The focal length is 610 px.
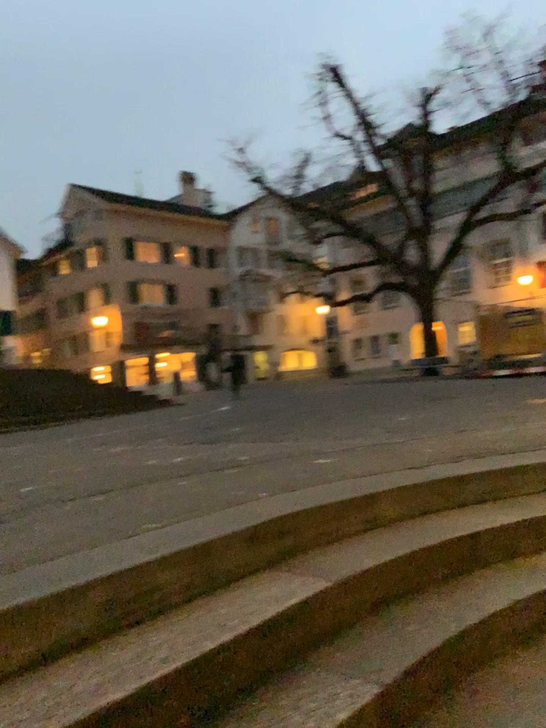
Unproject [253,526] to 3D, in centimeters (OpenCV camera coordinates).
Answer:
(-7, 60, 213)

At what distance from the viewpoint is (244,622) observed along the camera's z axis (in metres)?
1.67

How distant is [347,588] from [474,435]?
8.60 feet

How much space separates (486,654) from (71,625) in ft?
4.21

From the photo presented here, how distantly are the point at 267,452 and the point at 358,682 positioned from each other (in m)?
2.96

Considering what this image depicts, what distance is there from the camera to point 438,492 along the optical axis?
9.39ft

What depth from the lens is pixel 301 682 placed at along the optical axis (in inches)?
65.5

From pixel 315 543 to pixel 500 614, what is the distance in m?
0.71

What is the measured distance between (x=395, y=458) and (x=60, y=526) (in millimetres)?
2033

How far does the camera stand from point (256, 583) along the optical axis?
2.02m

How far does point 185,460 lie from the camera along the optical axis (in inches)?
177

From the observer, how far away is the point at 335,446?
4582 millimetres

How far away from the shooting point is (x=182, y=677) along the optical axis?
59.2 inches

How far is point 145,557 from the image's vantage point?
71.0 inches

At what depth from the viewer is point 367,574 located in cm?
210

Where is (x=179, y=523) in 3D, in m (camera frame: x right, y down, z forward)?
(-0.34, 0.61, 2.22)

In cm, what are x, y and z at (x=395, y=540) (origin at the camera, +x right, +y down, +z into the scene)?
(50, 74, 244)
